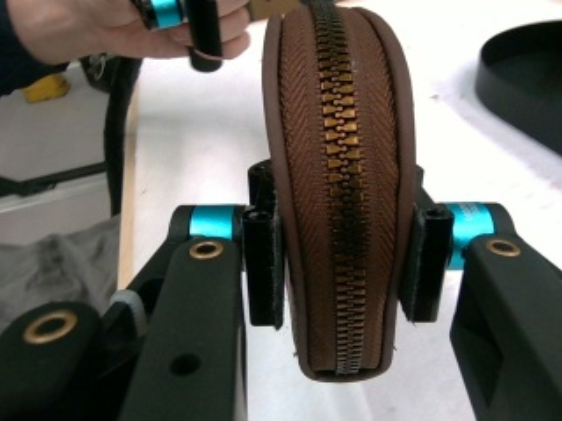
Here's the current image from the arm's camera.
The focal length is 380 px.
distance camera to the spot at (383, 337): 10 centimeters
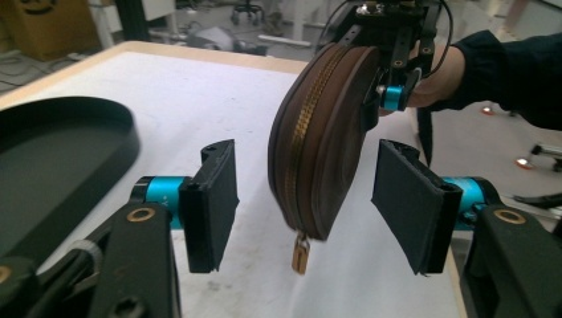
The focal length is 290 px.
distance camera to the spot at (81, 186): 22 centimeters
